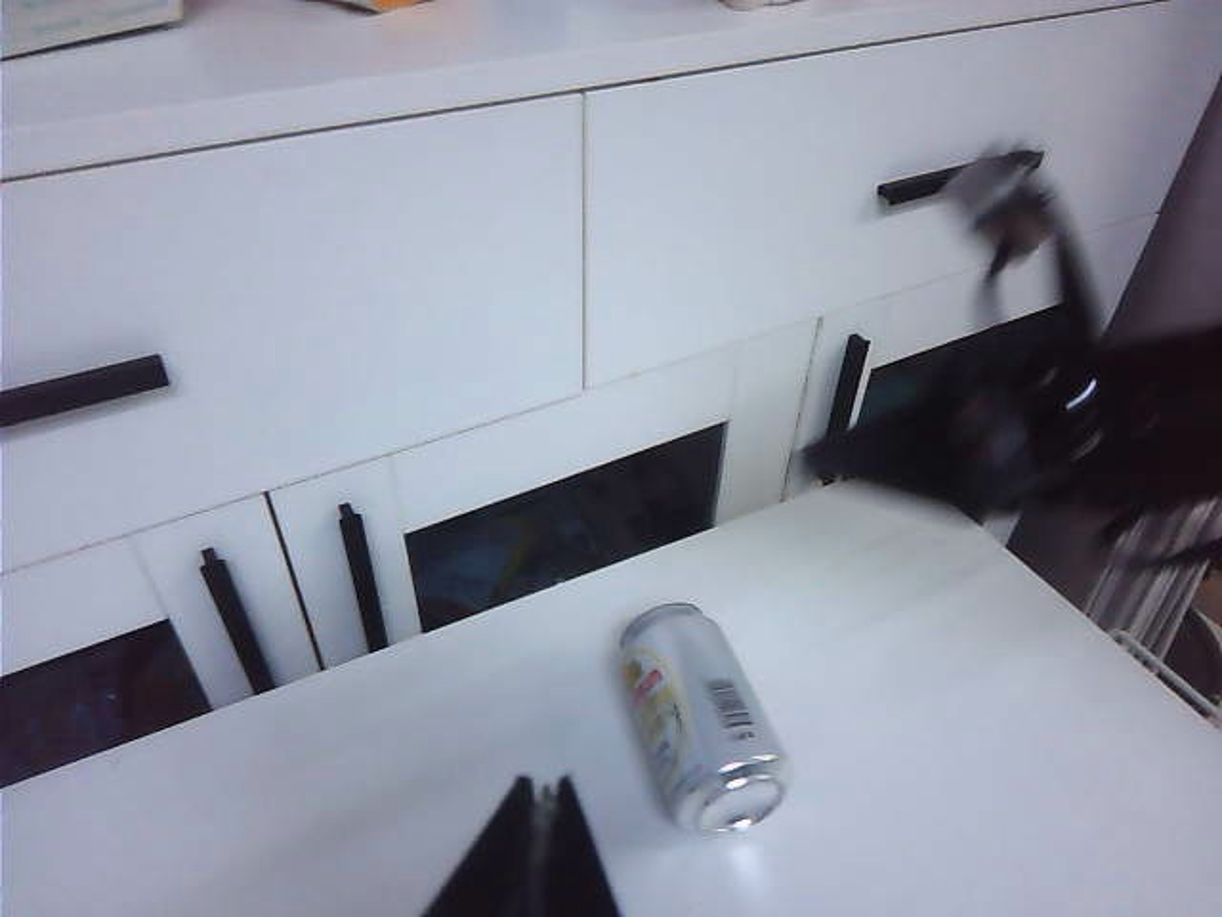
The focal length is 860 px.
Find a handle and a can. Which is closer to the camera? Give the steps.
Handle: pixel (41, 400), depth: about 38.3 cm
Can: pixel (715, 753), depth: about 43.1 cm
Depths: 38.3 < 43.1
Answer: handle
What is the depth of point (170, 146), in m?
0.358
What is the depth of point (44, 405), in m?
0.384
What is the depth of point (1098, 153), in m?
0.695
